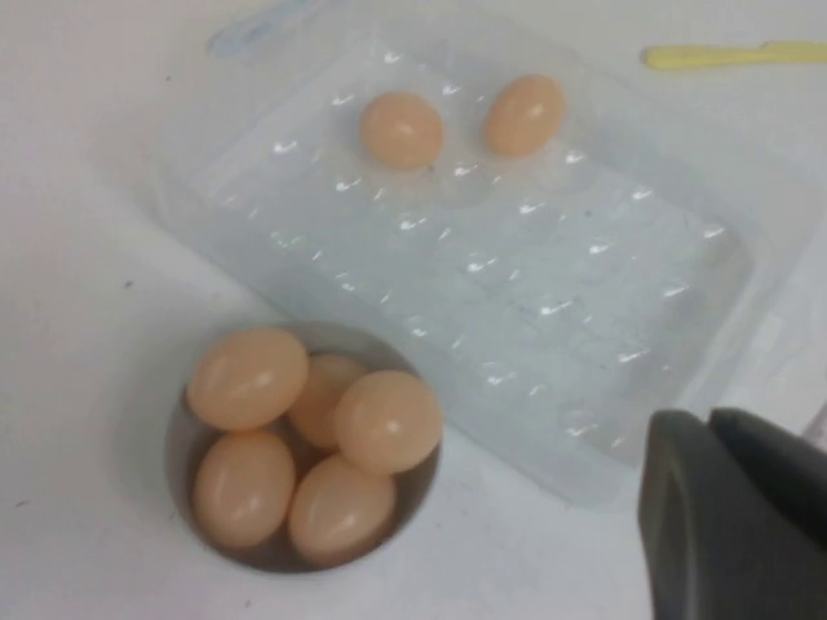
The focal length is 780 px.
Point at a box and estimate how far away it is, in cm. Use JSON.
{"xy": [543, 310], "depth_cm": 43.8}
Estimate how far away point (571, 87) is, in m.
0.533
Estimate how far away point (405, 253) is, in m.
0.452
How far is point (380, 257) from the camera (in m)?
0.449
